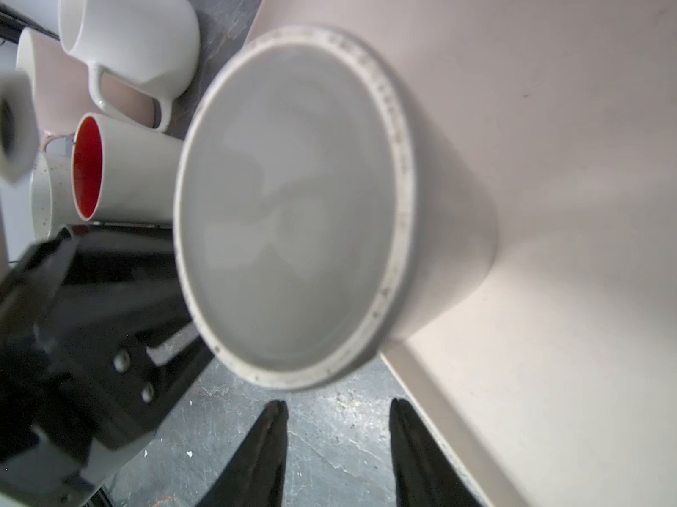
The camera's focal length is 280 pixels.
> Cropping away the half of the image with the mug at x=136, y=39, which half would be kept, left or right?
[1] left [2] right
[2] right
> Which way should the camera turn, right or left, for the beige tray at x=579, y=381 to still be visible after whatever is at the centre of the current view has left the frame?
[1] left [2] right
[2] right
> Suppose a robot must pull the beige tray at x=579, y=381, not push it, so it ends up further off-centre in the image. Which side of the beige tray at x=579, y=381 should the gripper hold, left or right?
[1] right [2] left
[1] right
